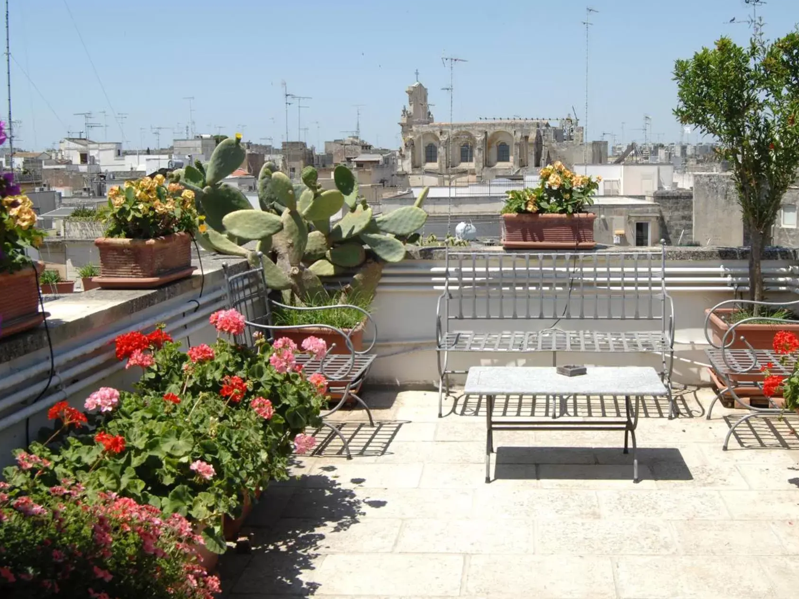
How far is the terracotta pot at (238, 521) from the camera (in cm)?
380.1
